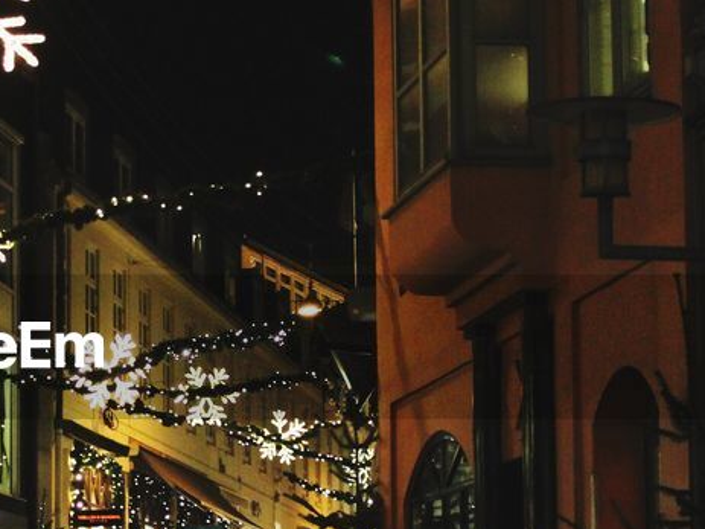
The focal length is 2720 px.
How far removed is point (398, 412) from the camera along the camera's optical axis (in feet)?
74.0

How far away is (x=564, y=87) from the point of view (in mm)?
17004

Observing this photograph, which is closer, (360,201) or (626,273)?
(626,273)

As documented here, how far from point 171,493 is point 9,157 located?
15981mm

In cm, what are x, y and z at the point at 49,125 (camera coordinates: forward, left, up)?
(5011, 558, 256)

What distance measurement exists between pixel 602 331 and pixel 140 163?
45918mm

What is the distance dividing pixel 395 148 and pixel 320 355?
8.58 m

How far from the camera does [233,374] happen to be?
74339mm

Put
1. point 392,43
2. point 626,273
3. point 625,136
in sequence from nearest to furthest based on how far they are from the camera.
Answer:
point 625,136 → point 626,273 → point 392,43

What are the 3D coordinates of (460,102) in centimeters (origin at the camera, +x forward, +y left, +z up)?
(1685, -66, 99)

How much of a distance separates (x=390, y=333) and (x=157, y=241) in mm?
41299

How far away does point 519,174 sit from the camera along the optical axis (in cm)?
1708

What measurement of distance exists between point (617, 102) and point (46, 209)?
120 ft

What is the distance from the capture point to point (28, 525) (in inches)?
1883

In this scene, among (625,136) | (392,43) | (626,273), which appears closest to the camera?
(625,136)

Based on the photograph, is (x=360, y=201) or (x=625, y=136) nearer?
(x=625, y=136)

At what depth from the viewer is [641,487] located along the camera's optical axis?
54.9ft

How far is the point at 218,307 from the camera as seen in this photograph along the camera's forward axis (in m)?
72.7

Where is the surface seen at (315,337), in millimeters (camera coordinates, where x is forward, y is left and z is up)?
(26971, 361, -722)

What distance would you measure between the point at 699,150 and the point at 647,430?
314 cm

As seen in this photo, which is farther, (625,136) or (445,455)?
(445,455)

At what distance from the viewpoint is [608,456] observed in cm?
1670

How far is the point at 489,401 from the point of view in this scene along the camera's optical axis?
18531mm
